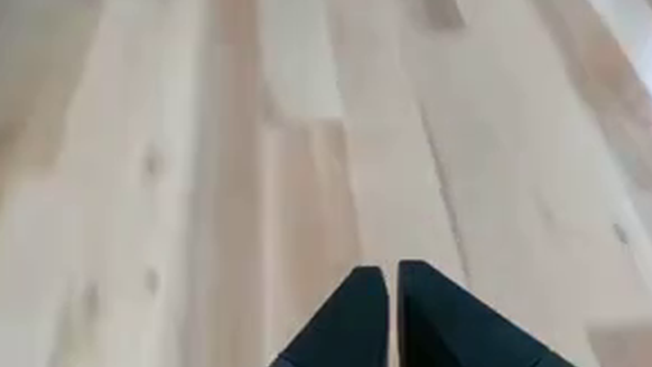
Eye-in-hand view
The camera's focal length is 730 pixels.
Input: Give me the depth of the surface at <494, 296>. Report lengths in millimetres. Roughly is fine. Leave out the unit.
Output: 313
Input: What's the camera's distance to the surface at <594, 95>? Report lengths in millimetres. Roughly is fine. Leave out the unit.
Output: 414
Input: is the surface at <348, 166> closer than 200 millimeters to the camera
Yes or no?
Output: No
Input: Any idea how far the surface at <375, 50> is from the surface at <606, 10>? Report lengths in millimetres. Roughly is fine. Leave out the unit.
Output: 160
